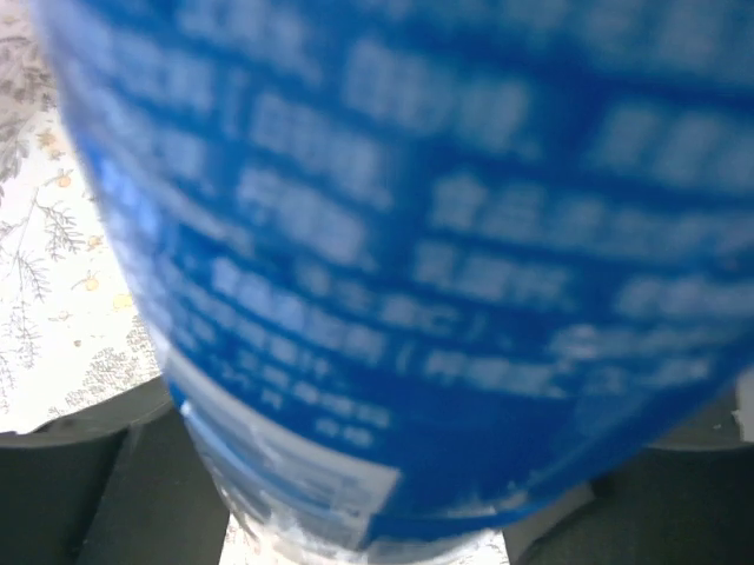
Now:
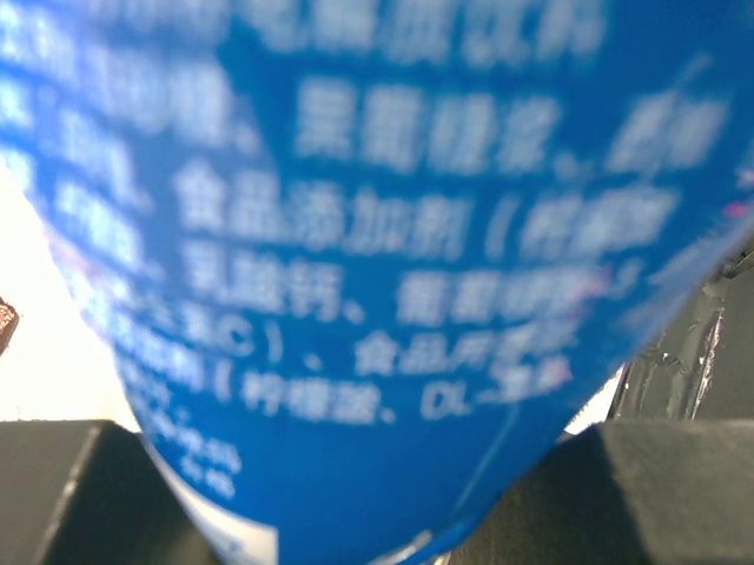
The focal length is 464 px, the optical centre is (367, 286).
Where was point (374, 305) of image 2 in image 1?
moved
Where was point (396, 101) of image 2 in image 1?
moved
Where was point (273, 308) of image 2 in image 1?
moved
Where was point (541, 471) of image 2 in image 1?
on the gripper
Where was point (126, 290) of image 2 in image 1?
moved
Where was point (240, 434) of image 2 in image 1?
moved
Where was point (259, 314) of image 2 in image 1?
moved
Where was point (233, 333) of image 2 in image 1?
moved
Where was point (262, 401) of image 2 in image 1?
moved
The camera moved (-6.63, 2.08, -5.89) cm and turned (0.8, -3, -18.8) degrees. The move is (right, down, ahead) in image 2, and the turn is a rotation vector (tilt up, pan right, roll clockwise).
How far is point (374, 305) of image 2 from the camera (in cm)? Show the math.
In image 1: it moved, so can't triangulate
Estimated depth ≈ 4.4 cm
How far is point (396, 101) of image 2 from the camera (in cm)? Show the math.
In image 1: it moved, so can't triangulate
Estimated depth ≈ 3.6 cm
